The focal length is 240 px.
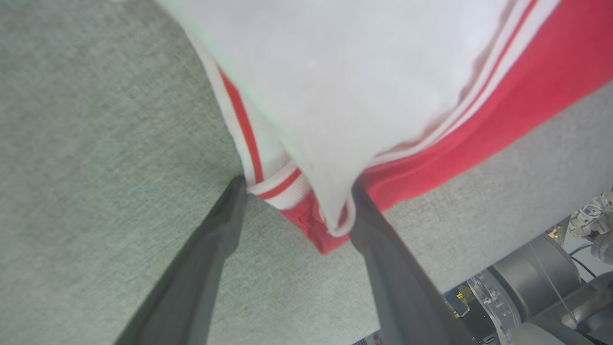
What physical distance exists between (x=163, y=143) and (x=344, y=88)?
2.54 inches

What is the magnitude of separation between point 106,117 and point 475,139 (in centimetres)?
13.9

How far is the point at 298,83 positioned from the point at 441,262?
0.443 ft

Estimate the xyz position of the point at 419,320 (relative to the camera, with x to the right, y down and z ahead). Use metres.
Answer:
(0.026, 0.037, 0.053)

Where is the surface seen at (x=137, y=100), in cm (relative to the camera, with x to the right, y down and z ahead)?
(-5.4, -2.0, 7.3)

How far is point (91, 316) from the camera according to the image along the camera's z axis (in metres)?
0.111

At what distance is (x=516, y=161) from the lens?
110 mm

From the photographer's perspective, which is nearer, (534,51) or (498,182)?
(534,51)

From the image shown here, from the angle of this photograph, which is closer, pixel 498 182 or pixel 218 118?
pixel 218 118

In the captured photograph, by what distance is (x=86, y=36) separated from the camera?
2.53 inches

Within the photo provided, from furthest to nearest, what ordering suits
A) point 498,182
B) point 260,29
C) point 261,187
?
1. point 498,182
2. point 261,187
3. point 260,29

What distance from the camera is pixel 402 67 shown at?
79 mm

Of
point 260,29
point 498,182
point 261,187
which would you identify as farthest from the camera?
point 498,182

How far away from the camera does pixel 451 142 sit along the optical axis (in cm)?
9.6

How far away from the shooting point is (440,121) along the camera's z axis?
3.51 inches

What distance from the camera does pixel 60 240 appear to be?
0.090 metres

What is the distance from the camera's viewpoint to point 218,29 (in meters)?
0.065

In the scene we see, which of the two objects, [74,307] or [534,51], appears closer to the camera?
[534,51]

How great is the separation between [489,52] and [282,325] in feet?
0.544

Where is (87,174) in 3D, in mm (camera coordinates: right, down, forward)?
(-79, 4, 80)

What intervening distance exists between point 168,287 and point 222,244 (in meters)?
0.019

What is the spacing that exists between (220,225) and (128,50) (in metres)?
0.059

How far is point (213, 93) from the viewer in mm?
74
